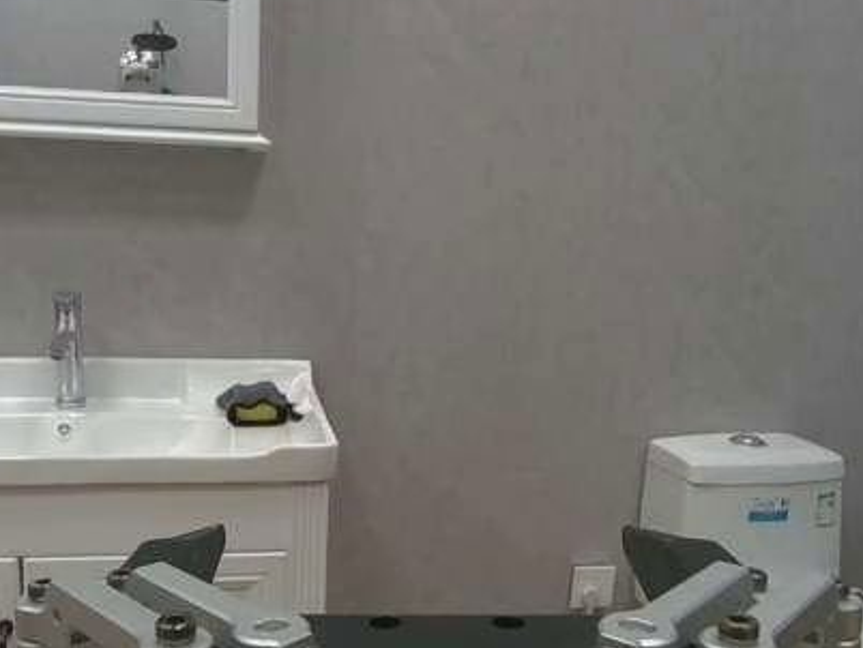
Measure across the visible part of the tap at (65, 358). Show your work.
Physical size: about 19.0 cm
Opposite edges: (63, 292), (67, 406)
Apparent size = sqrt((67 - 63)^2 + (406 - 292)^2) = 114 px
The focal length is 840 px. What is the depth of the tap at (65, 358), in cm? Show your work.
Depth = focal length * physical size / apparent size = 840 * 19.0 / 114 = 140.0 cm
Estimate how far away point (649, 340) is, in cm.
164.4
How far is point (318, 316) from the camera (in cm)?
152.2
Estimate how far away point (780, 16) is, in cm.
157.7
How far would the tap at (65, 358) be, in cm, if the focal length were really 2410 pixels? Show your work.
Depth = focal length * physical size / apparent size = 2410 * 19.0 / 114 = 401.7 cm
